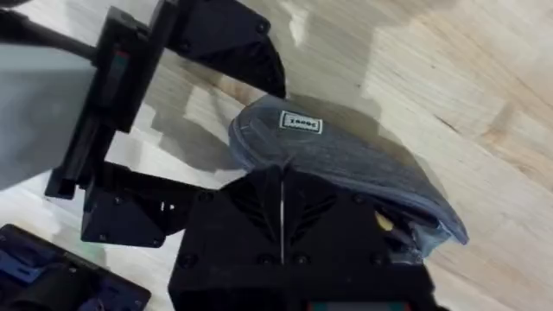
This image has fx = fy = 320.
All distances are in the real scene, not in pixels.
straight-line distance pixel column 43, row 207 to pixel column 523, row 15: 0.535 m.
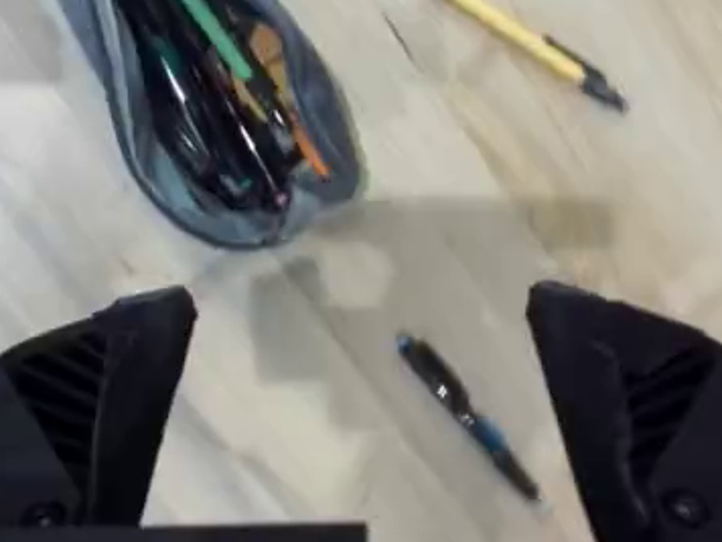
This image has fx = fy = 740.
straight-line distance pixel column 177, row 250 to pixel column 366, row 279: 0.114 m.
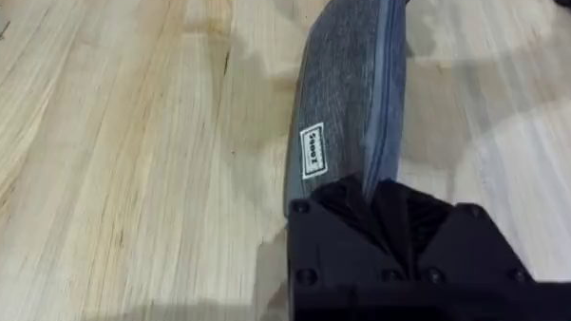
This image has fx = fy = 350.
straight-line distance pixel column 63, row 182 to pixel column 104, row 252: 0.063 m.
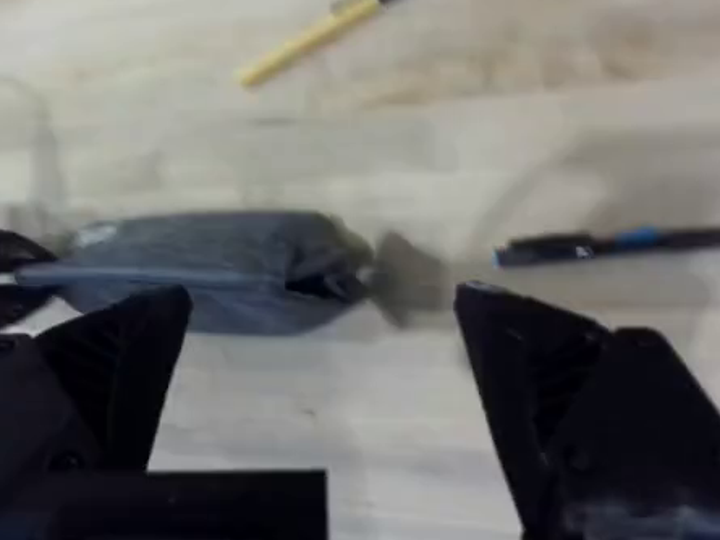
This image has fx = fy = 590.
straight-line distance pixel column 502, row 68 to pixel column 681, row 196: 0.127 m.
